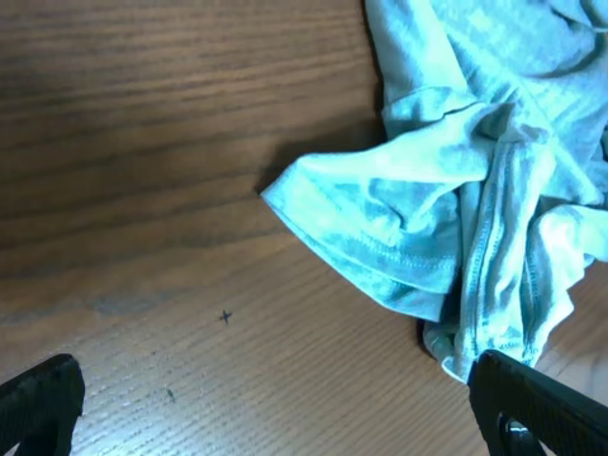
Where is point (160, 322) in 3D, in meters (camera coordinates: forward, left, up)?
(0.165, 0.059, -0.039)

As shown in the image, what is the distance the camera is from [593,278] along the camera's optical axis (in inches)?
13.84

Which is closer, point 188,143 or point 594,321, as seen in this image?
point 188,143

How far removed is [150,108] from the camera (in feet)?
0.575

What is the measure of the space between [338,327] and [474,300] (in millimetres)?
73

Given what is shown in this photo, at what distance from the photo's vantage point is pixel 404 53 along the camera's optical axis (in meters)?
0.235

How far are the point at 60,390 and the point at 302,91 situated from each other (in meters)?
0.181

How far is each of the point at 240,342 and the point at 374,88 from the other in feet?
0.547

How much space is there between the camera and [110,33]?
0.559 feet

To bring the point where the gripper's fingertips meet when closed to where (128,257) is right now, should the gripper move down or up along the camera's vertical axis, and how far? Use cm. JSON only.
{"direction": "up", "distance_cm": 2.2}

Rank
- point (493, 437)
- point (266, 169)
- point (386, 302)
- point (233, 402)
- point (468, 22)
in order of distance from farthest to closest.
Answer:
point (468, 22)
point (386, 302)
point (266, 169)
point (233, 402)
point (493, 437)

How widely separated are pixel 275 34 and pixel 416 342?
186mm

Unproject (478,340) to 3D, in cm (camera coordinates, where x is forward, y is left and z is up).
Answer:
(21.4, -8.8, -5.7)

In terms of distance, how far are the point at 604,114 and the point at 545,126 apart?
13.3 centimetres

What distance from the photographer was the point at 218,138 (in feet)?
0.625

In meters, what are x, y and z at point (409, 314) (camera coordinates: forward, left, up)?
(0.225, -0.056, -0.047)

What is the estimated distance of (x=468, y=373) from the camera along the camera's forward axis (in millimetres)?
217

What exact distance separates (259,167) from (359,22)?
122mm

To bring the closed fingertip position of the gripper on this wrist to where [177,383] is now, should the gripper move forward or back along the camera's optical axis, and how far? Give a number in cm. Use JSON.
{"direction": "forward", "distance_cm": 7.0}

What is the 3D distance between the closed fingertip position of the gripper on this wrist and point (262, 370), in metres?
0.097

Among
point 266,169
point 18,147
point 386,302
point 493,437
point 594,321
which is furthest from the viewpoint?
point 594,321

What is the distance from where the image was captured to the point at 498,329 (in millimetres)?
219

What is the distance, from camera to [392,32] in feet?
0.790

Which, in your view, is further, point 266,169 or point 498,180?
point 498,180

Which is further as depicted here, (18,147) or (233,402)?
(233,402)

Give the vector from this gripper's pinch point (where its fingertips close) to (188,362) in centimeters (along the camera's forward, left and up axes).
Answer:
(7.3, 4.1, -2.2)

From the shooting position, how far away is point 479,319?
0.215 metres
